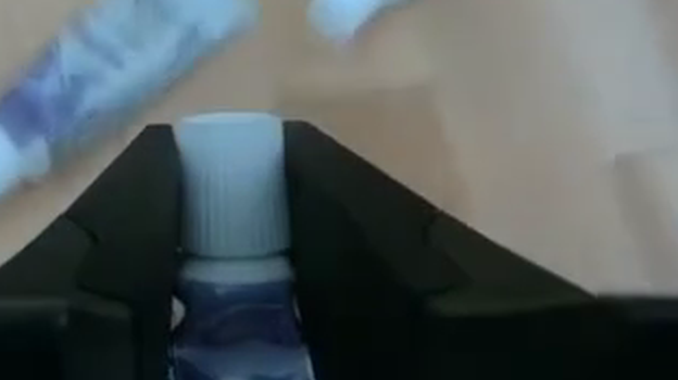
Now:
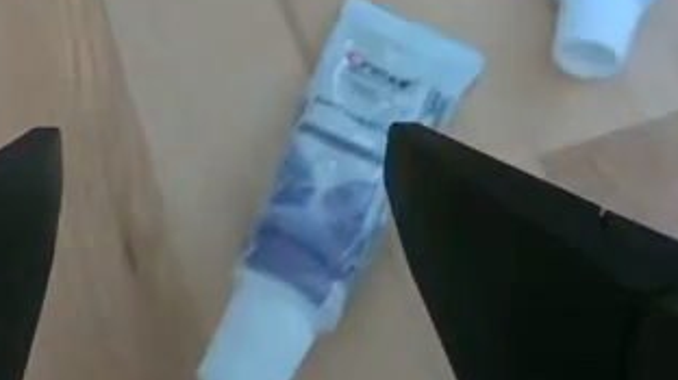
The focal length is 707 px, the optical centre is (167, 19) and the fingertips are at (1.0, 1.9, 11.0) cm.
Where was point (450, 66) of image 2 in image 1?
[213, 8]
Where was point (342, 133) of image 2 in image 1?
[99, 40]
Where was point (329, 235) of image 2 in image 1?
[51, 105]
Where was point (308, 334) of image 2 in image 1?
[11, 173]
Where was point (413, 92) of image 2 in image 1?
[172, 23]
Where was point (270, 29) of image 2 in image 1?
out of view
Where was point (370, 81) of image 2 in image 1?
[141, 6]
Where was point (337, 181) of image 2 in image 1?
[75, 71]
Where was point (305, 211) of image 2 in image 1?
[41, 85]
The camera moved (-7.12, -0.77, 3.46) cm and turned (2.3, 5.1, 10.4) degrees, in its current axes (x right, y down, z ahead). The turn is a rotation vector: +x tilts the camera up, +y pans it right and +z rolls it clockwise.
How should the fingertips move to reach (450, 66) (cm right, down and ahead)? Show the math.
Same point in image 1: (213, 8)
Lens distortion: small
Corrected for the turn = (213, 8) rotated by (-2.3, -5.1, -10.4) degrees = (150, 34)
Shift in x = 150 - 450 = -300 px
Pixels from centre = 150 - 167 = -17 px
Depth = (focal length * move right - pixels from centre * move ahead) / shift = (707 * (-7.12) - (-17) * 3.46) / (-300) = (-5033.84 - (-58.82)) / (-300) = -4975.02 / (-300) = 16.6 cm
Right of the camera = (x - centre x) * depth / focal length = (450 - 167) * 16.6 / 707 = 6.6 cm
Down from the camera = (y - centre y) * depth / focal length = (66 - 19) * 16.6 / 707 = 1.1 cm
Offset = (right, down, depth) - fingertips = (6.6, 1.1, 16.6) - (1.0, 1.9, 11.0) = (5.6, -0.8, 5.6) cm
Between the fingers? no
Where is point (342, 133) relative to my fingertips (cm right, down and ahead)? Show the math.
Same point in image 1: (99, 40)
Lens distortion: small
Corrected for the turn = (99, 40) rotated by (-2.3, -5.1, -10.4) degrees = (42, 87)
Shift in x = 42 - 342 = -300 px
Pixels from centre = 42 - 167 = -125 px
Depth = (focal length * move right - pixels from centre * move ahead) / shift = (707 * (-7.12) - (-125) * 3.46) / (-300) = (-5033.84 - (-432.5)) / (-300) = -4601.34 / (-300) = 15.3 cm
Right of the camera = (x - centre x) * depth / focal length = (342 - 167) * 15.3 / 707 = 3.8 cm
Down from the camera = (y - centre y) * depth / focal length = (133 - 19) * 15.3 / 707 = 2.5 cm
Offset = (right, down, depth) - fingertips = (3.8, 2.5, 15.3) - (1.0, 1.9, 11.0) = (2.8, 0.6, 4.3) cm
Between the fingers? no
